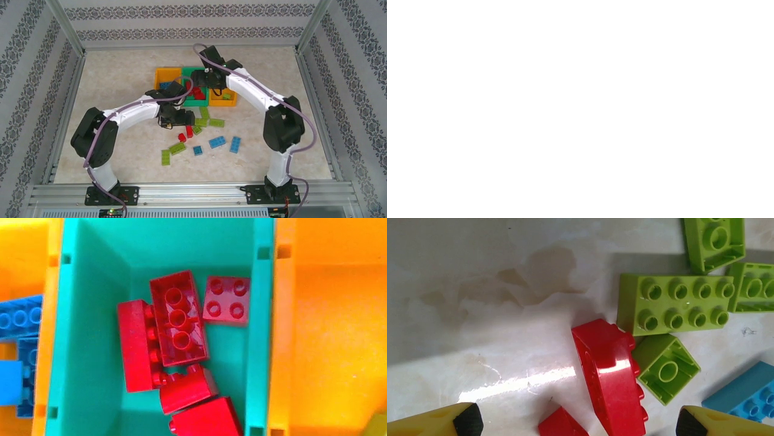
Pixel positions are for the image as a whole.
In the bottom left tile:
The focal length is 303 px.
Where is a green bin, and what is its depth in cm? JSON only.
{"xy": [95, 262], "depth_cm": 19.4}
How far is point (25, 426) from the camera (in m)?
0.26
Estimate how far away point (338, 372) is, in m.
0.21
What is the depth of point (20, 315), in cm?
24.8
